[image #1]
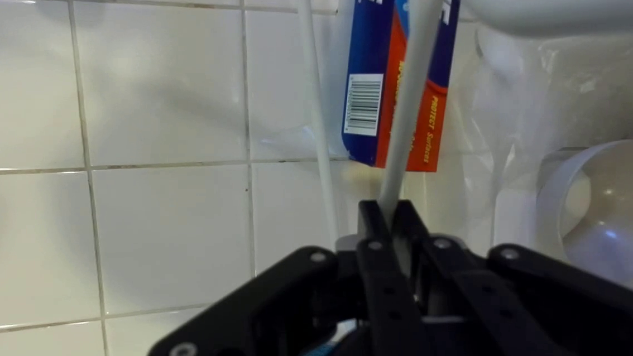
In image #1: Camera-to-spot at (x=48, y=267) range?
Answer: about 28.9 cm
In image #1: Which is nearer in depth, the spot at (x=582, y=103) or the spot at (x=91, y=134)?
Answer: the spot at (x=91, y=134)
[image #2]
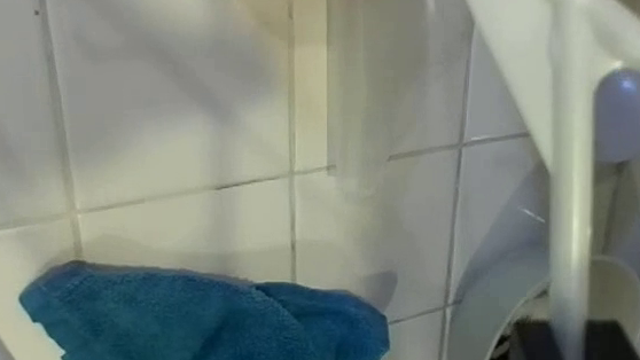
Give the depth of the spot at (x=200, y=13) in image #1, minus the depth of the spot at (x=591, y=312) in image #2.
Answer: -28.5 cm
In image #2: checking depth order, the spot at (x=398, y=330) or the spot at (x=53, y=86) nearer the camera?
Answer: the spot at (x=53, y=86)
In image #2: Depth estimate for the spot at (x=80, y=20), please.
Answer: about 37.9 cm
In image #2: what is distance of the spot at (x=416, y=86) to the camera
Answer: about 47.2 cm
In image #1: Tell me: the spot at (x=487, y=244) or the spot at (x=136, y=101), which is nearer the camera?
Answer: the spot at (x=136, y=101)
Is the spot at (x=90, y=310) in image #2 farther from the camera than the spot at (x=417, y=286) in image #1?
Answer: yes
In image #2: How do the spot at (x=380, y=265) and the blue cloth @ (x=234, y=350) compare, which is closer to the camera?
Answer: the blue cloth @ (x=234, y=350)
